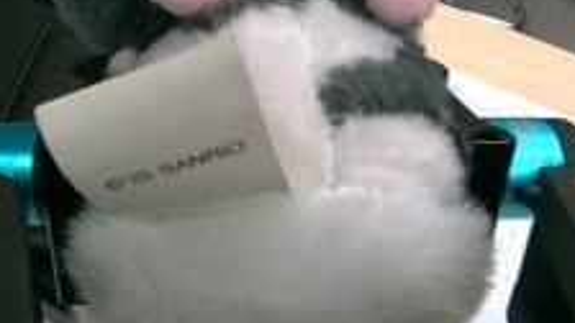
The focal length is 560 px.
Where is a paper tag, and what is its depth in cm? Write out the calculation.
Pixel: (157, 137)
Endpoints: (134, 73), (183, 207)
Apparent span = √((183 − 134)² + (207 − 73)²) = 143 px
Real span ≈ 2.0 cm
Depth = focal length × real span ÷ apparent span = 560 × 2.0 ÷ 143 = 7.8 cm
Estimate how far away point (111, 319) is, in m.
0.08
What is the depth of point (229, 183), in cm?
7.6
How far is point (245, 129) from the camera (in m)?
0.07
